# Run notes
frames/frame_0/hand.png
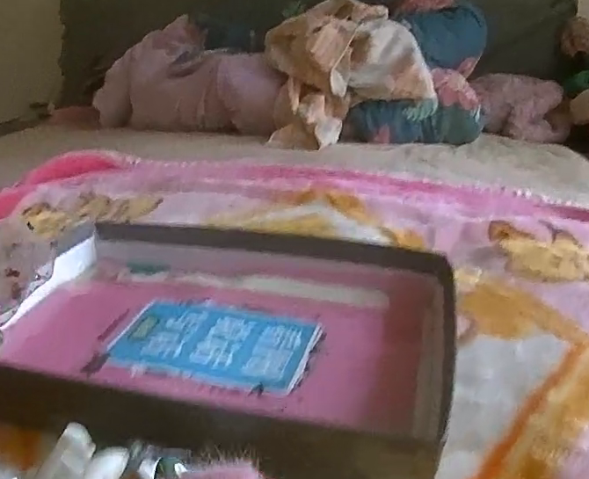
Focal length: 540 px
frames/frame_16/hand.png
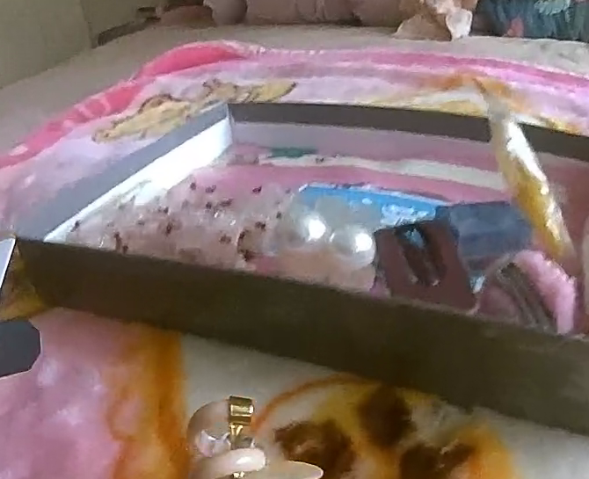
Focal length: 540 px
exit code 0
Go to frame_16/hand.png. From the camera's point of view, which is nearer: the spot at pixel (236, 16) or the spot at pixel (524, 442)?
That would be the spot at pixel (524, 442).

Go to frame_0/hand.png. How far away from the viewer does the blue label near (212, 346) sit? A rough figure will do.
32 cm, roughly.

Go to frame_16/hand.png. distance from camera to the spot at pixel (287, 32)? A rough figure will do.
Maybe 123 cm.

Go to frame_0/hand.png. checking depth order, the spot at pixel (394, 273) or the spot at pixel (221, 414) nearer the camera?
The spot at pixel (221, 414) is closest.

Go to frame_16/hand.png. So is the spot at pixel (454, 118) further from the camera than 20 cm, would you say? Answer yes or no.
Yes.

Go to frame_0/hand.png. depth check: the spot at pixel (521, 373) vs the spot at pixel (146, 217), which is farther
The spot at pixel (146, 217) is deeper.

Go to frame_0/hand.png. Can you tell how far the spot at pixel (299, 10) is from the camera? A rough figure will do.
Looks like 167 cm.

